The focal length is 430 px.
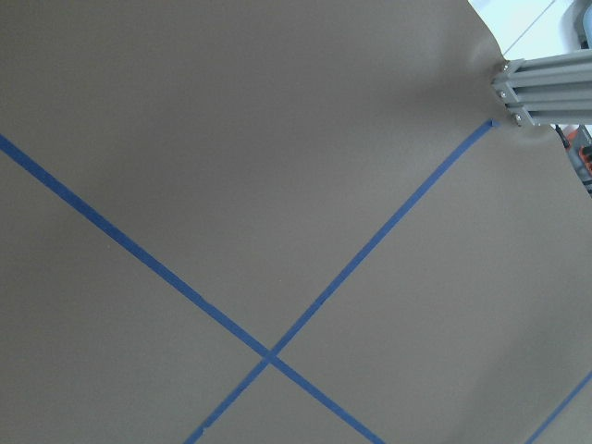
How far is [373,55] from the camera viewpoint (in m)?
0.419

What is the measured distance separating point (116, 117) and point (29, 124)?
0.068 metres

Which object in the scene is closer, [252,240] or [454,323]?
[252,240]

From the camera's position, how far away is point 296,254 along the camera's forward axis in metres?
0.445

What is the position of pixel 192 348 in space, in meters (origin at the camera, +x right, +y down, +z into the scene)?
(-0.105, 0.125, 0.436)

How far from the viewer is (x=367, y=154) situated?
441 millimetres

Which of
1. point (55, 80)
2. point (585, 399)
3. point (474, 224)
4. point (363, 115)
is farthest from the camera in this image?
point (585, 399)

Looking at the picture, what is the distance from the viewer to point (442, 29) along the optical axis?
431 mm

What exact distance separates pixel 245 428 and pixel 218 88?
0.357 metres

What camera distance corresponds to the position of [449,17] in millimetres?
430

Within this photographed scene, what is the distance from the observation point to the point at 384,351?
0.501 metres

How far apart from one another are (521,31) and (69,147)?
568 millimetres

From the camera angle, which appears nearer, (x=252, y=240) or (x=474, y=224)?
(x=252, y=240)

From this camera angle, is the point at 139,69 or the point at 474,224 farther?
the point at 474,224

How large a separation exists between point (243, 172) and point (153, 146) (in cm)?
8.4

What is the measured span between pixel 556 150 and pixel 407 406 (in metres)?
0.353

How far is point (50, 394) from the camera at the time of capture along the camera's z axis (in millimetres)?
406

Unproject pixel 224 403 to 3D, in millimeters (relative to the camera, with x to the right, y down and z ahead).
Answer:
(-77, 191, 458)

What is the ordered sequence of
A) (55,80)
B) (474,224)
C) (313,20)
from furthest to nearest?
(474,224) → (313,20) → (55,80)

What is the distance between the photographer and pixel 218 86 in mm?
387

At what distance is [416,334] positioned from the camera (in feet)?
1.668

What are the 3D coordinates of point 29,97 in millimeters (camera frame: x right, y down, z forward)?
(-218, -104, 350)

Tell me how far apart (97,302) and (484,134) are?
1.419 feet
